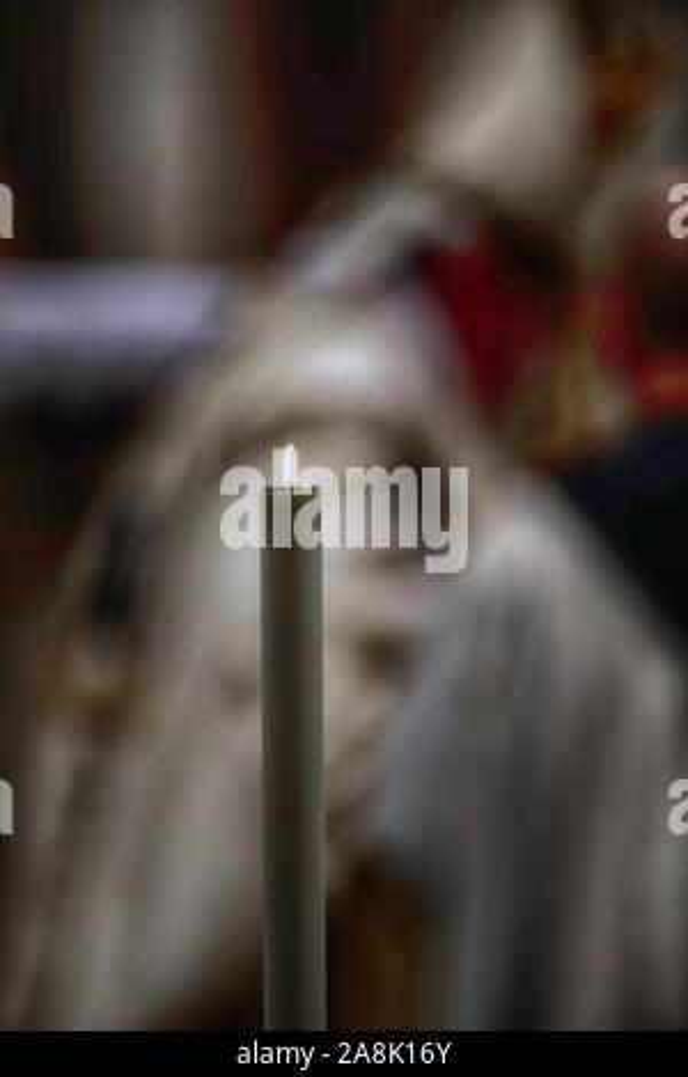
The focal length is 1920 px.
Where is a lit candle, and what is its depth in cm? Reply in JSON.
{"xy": [294, 757], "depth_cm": 125.0}
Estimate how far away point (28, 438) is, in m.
1.732
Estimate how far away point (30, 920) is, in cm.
178.3
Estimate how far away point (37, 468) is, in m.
1.736
